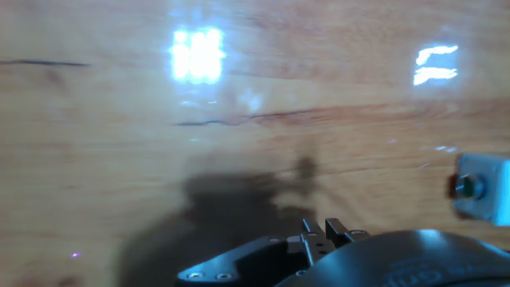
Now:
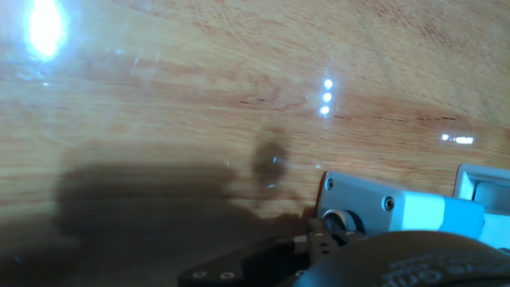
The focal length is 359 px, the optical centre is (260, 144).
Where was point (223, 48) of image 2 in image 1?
[399, 91]
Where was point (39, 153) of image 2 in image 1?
[327, 153]
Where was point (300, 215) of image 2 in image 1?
[450, 173]
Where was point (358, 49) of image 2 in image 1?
[477, 73]
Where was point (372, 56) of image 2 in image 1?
[487, 75]
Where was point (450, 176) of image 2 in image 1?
out of view
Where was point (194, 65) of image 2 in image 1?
[386, 103]
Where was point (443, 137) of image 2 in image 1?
out of view
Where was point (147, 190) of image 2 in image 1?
[370, 165]
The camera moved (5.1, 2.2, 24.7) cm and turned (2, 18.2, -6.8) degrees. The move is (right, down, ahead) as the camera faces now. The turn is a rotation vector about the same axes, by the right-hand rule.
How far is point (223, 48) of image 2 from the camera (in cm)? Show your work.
Same point in image 1: (399, 91)
Lens distortion: small
Without the rotation = (399, 91) rotated by (-2, -18.2, 6.8) degrees = (283, 116)
Disparity in y = 116 - 48 = 68 px
Pixels from centre = 116 - 144 = -28 px
Depth = (focal length × move down - pixels from centre × move ahead) / disparity = (359 × 2.2 - (-28) × 24.7) / 68 = (789.8 - (-691.6)) / 68 = 1481.4 / 68 = 21.8 cm
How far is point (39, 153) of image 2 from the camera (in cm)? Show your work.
Same point in image 1: (327, 153)
Lens distortion: small
Without the rotation = (327, 153) rotated by (-2, -18.2, 6.8) degrees = (210, 167)
Disparity in x = 210 - 39 = 171 px
Pixels from centre = 210 - 260 = -50 px
Depth = (focal length × move right - pixels from centre × move ahead) / disparity = (359 × 5.1 - (-50) × 24.7) / 171 = (1830.9 - (-1235)) / 171 = 3065.9 / 171 = 17.9 cm
